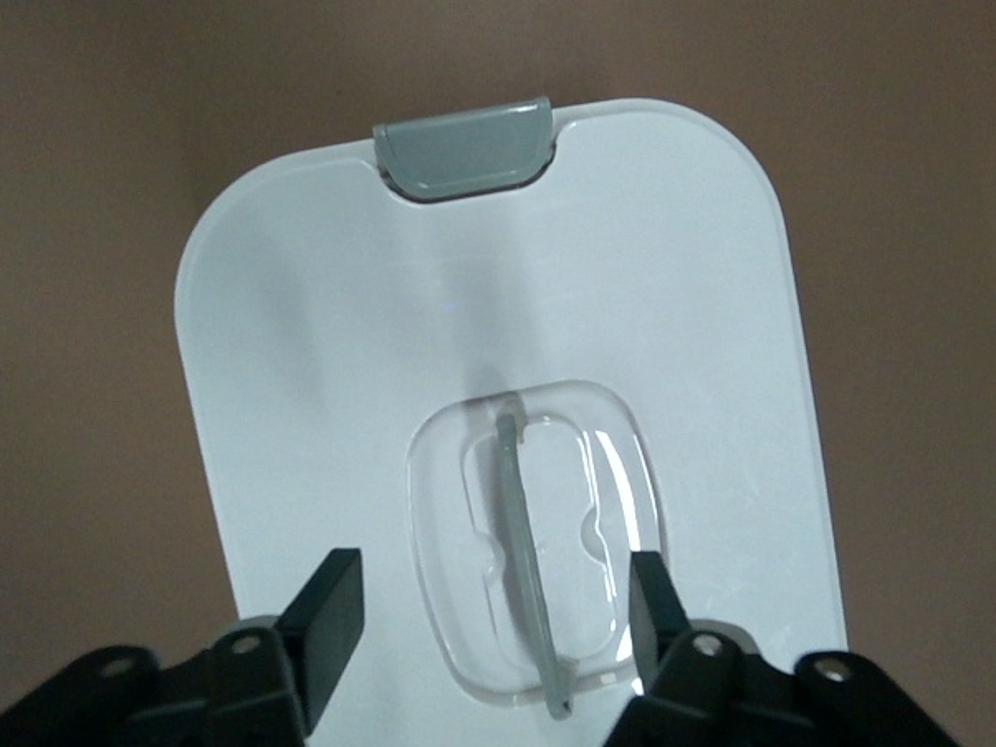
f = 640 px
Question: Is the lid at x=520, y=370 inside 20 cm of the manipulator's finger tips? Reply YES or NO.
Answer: YES

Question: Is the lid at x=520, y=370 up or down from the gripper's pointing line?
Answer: up

